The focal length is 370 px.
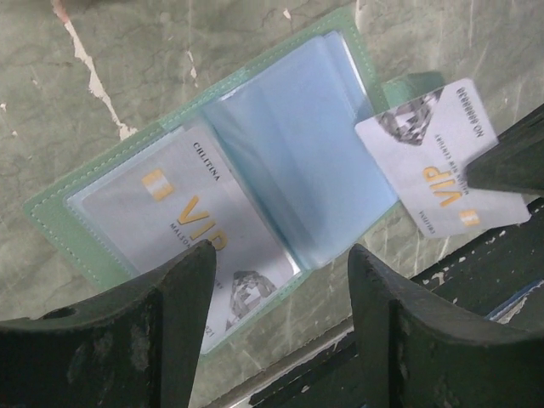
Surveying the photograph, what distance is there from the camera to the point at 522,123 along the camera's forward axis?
0.145 m

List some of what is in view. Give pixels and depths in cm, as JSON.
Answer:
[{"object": "card holder", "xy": [106, 200], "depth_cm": 14.0}]

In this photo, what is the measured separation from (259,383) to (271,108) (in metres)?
0.145

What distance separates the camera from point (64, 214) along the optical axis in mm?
148

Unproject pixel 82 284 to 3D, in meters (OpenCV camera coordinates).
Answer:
(-0.078, 0.033, 0.156)

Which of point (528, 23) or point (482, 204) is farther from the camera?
point (528, 23)

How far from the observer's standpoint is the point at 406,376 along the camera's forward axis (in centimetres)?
7.0

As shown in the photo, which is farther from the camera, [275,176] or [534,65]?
[534,65]

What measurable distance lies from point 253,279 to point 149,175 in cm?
6.7

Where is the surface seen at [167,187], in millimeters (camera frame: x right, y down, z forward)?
(-42, -7, 150)

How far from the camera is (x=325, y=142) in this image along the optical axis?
170mm

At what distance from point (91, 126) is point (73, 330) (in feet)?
0.341

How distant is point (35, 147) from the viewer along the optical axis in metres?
0.140

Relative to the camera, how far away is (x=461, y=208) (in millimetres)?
180

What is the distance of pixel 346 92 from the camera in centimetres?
17.0

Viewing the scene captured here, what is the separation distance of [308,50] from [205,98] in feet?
0.162

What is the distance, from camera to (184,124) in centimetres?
15.0

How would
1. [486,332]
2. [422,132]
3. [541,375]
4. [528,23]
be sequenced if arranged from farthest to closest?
1. [528,23]
2. [422,132]
3. [486,332]
4. [541,375]
